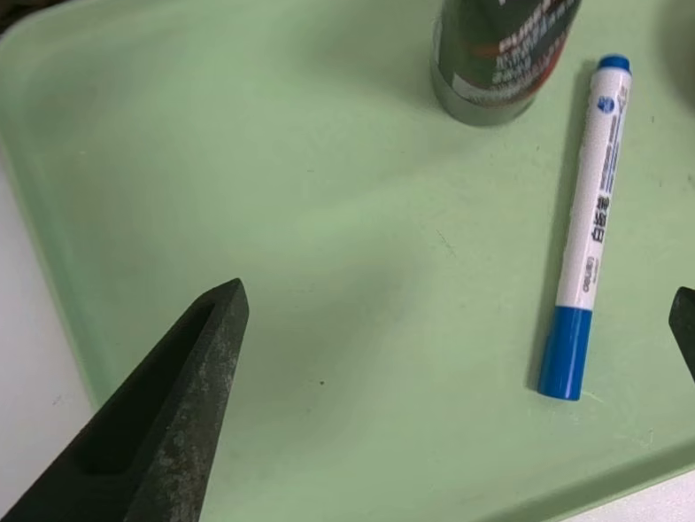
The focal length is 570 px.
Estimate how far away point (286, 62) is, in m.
0.246
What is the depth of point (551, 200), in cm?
24.8
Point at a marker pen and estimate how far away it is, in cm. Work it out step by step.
Position in the image: (565, 355)
Edge pixels: (557, 398), (614, 55)
Size in the image = sqrt((614 - 557)**2 + (398 - 55)**2) = 348 px
True size ~ 14.3 cm
Depth = focal length * true size / size in the image = 570 * 14.3 / 348 = 23.4 cm
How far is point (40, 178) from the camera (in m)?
0.243
